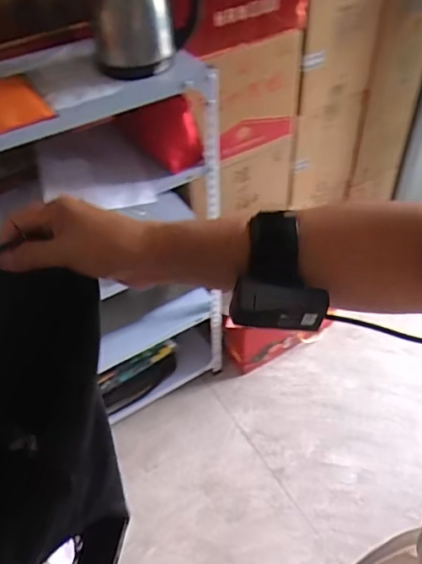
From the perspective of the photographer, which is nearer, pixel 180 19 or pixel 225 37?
pixel 180 19

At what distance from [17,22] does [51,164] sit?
0.38 metres

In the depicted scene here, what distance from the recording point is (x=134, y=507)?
4.315 feet

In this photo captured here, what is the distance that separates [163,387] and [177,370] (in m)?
0.07

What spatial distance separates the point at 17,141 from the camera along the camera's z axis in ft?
2.62

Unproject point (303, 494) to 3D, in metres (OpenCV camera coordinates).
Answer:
(0.248, 0.568, 1.350)

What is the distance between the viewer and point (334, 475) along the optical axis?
54.18 inches

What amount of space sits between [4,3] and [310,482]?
4.576 ft

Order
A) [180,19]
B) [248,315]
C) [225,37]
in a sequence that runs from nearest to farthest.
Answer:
[248,315], [180,19], [225,37]

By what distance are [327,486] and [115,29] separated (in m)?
1.21

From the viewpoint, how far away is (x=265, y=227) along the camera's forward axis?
0.39m

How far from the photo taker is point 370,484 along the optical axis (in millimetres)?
1355

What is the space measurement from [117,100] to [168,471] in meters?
1.01

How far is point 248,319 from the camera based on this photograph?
35.8 cm

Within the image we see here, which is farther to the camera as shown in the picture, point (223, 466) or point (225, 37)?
point (223, 466)

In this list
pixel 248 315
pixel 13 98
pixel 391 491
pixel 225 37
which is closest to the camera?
pixel 248 315

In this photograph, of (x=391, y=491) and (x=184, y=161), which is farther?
(x=391, y=491)

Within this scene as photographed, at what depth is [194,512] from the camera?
133.8cm

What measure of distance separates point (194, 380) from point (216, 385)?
0.07 metres

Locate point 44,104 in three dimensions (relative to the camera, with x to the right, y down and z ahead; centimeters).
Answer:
(-27.6, -29.3, 81.0)

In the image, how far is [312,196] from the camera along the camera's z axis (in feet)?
5.41

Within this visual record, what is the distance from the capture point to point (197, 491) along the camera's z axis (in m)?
1.36

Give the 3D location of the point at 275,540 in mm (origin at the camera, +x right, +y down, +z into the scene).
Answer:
(162, 647, 1262)
